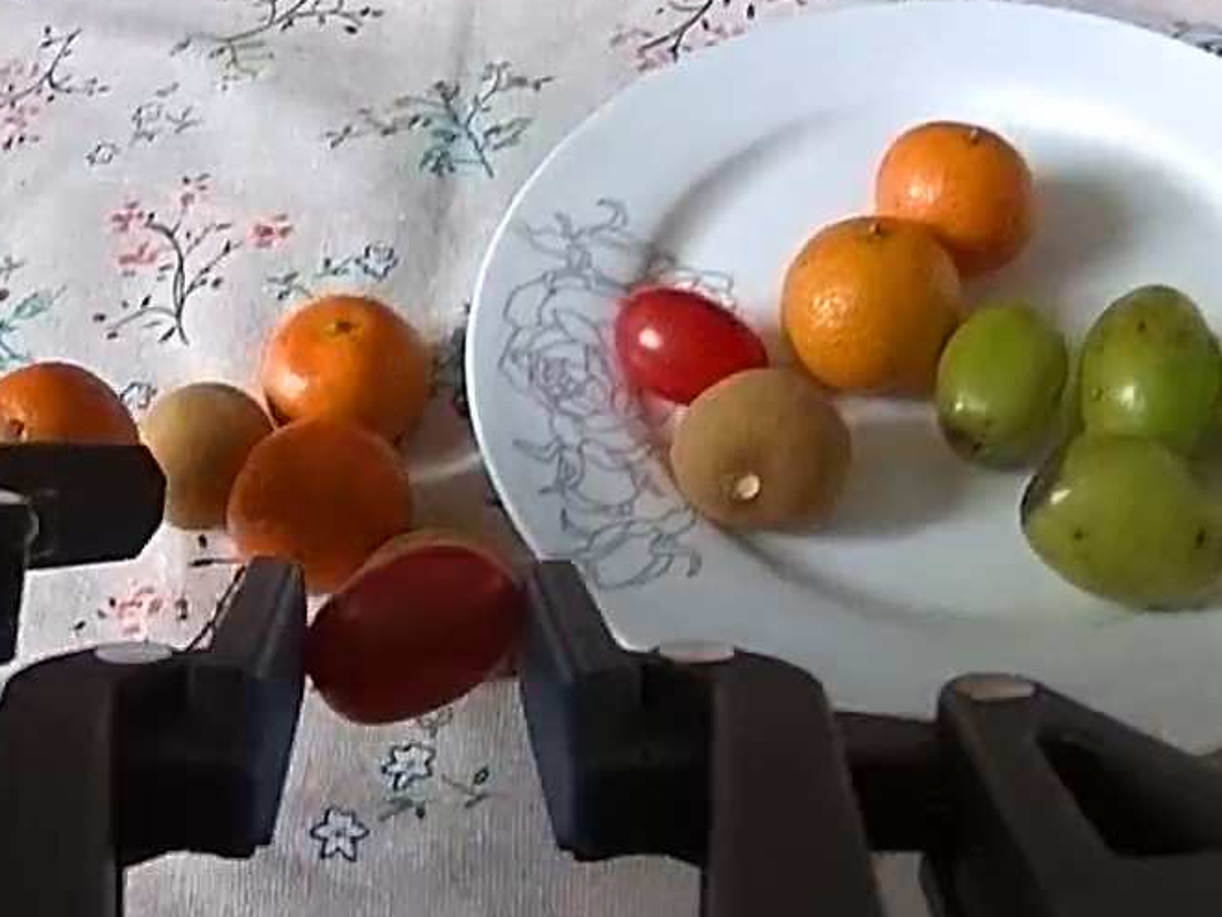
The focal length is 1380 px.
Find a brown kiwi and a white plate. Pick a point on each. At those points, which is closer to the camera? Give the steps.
Brown kiwi: at (768, 448), depth ≈ 22.2 cm
White plate: at (1178, 165), depth ≈ 27.6 cm
Compare the depths: 22.2 < 27.6
Closer: brown kiwi
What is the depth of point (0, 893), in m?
0.065
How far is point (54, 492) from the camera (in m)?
0.177
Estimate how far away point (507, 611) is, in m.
0.138
